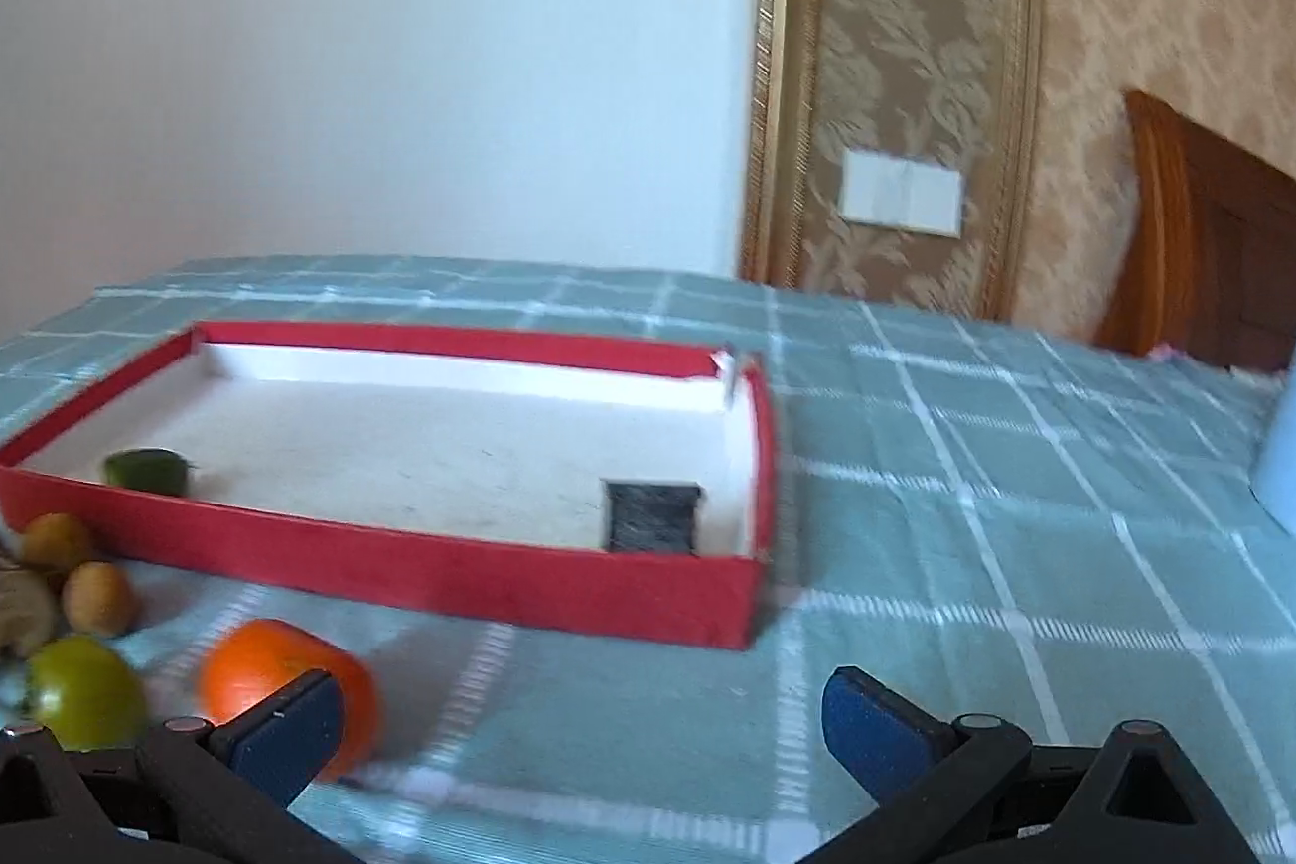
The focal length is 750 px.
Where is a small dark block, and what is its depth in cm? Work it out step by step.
Position in the image: (652, 512)
Endpoints: (605, 516), (697, 519)
Span in pixels = sqrt((697 - 605)^2 + (519 - 516)^2) = 92 px
Real span: about 3.0 cm
Distance from the camera = focal length * real span / span in pixels = 750 * 3.0 / 92 = 24.5 cm
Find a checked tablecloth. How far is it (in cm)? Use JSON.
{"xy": [939, 530], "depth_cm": 29.6}
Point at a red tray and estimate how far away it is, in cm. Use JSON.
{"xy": [412, 563], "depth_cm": 22.5}
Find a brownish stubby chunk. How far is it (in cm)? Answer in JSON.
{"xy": [7, 613], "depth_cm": 18.6}
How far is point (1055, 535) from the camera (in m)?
0.298
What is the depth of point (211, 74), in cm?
77.9
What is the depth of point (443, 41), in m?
0.797
